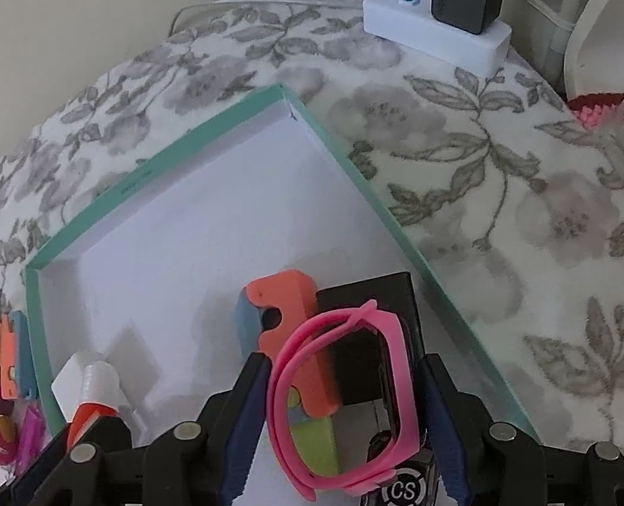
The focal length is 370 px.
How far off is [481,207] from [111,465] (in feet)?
0.672

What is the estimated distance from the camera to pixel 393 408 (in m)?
0.102

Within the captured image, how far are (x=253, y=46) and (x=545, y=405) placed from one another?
1.135ft

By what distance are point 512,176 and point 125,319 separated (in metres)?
0.257

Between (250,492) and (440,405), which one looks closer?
(440,405)

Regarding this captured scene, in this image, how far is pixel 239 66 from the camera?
0.929 feet

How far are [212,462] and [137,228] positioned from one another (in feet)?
0.661

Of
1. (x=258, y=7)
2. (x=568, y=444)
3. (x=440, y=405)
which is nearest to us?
(x=440, y=405)

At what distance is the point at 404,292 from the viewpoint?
15.1 cm

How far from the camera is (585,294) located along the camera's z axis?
0.517 ft

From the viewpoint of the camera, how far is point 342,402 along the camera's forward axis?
149 mm

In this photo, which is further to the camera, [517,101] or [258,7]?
[258,7]

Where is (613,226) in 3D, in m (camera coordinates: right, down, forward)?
(0.182, -0.018, 0.167)

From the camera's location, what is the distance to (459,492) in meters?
0.064

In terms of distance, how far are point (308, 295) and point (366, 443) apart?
77mm

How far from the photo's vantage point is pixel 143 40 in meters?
0.358

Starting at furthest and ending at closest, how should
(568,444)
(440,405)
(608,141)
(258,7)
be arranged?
(258,7) > (608,141) > (568,444) > (440,405)

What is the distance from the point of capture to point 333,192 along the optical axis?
211mm

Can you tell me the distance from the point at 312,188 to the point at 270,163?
0.036 meters

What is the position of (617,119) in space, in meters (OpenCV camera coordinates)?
(0.229, -0.106, 0.193)

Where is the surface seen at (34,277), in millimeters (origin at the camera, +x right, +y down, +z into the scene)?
(-211, 16, 219)

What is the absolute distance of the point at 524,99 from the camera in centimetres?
21.4

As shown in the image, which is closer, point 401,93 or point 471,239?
point 471,239
